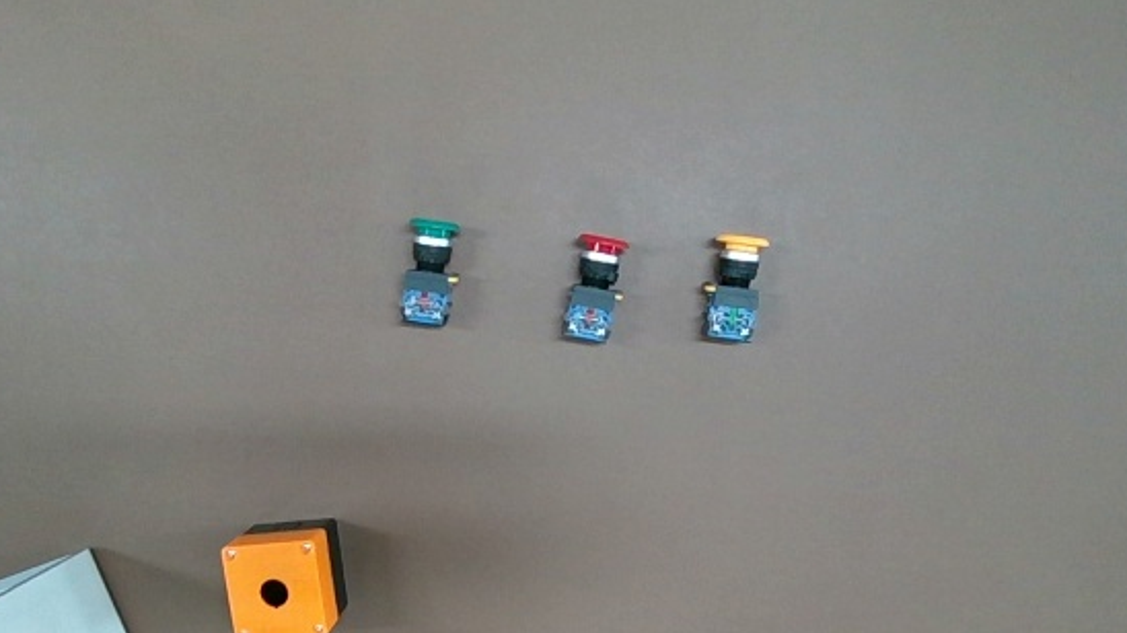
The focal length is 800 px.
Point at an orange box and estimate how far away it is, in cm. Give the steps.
Location: (282, 572)
Edges: (227, 588), (341, 575)
Span in pixels = √((341 - 227)² + (588 - 575)²) = 115 px
Physical span ≈ 8.5 cm
Distance = focal length × physical span / span in pixels = 800 × 8.5 / 115 = 59.1 cm
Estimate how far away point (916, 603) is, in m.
0.650
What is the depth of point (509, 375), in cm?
63.1
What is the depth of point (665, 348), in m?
0.625
